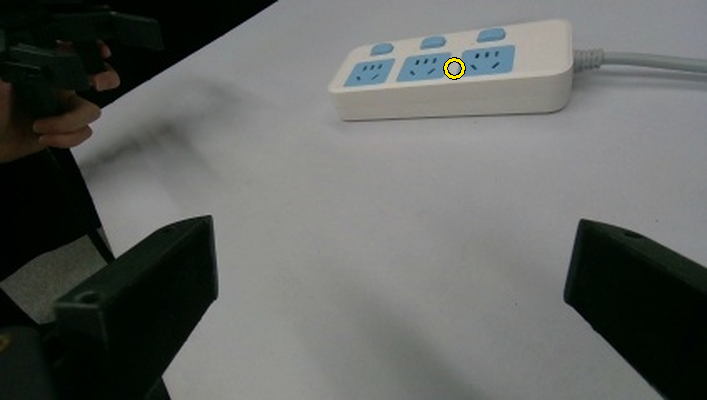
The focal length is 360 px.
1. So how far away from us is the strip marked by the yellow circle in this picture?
Approximately 24.3cm.
